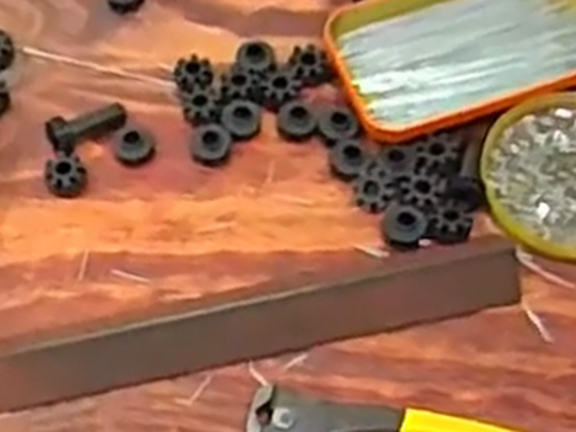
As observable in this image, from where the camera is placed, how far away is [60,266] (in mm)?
524

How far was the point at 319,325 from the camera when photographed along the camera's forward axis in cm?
50.6

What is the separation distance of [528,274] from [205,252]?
14.4 centimetres

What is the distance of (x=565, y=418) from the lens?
49.2 cm

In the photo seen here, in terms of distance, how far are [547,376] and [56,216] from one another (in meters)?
0.231

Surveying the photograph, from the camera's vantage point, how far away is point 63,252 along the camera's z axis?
0.529 metres

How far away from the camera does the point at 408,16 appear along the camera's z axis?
60.0 cm

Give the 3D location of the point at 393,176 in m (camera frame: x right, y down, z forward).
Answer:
(0.048, -0.017, 0.541)

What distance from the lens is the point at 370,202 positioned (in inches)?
21.21

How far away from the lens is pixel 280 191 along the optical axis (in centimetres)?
54.9

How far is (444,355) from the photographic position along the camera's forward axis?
50.4cm

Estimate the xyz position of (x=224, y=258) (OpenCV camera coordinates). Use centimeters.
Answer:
(-2.9, 1.9, 52.9)

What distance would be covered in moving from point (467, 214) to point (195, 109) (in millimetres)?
137

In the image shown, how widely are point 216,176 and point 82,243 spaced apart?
0.071 meters

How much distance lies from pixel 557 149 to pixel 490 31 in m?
0.077

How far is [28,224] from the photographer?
0.536 metres

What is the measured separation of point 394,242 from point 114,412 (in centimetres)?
14.7

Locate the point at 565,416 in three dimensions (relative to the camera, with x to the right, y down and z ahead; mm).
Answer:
(115, 84, 493)
